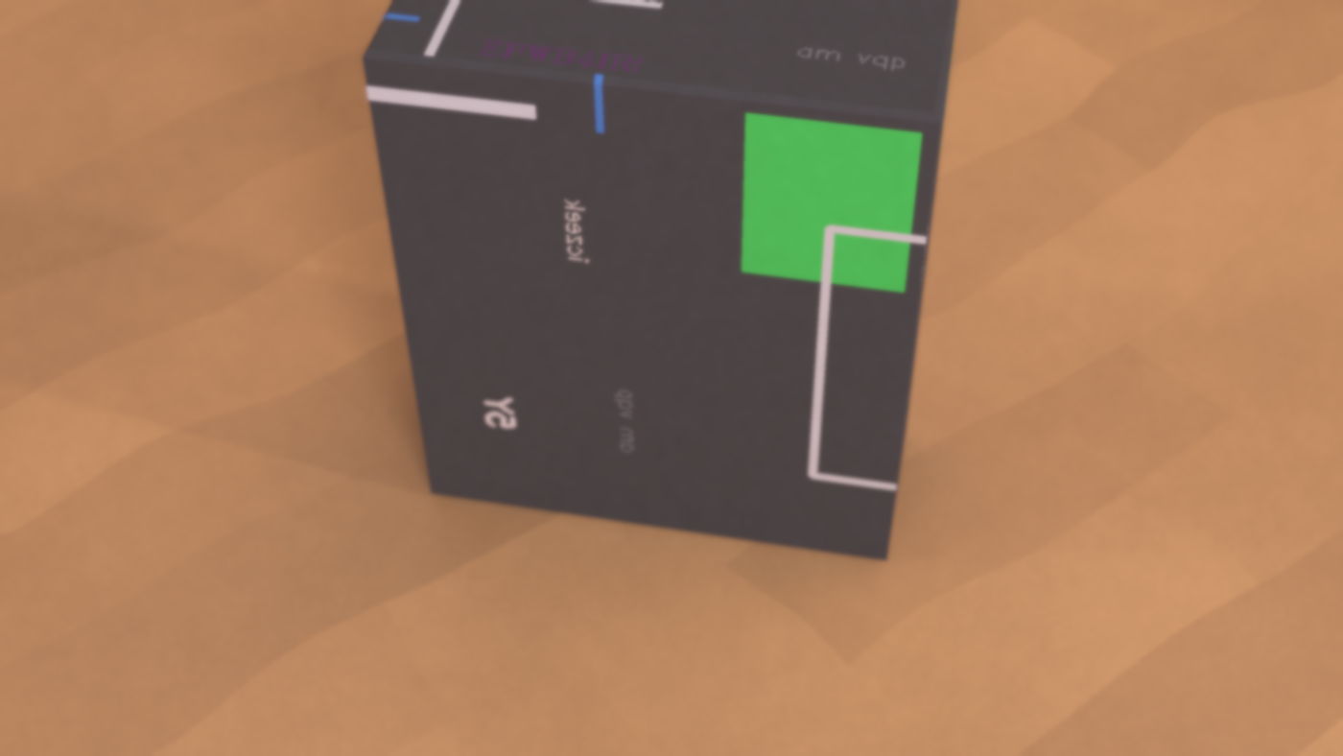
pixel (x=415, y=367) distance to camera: 254 millimetres
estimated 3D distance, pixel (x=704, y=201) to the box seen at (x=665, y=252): 10 millimetres
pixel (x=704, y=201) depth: 223 millimetres
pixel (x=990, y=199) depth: 321 millimetres
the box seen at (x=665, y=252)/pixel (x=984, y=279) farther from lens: pixel (x=984, y=279)
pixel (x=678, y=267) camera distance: 231 millimetres
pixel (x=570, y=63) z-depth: 215 millimetres
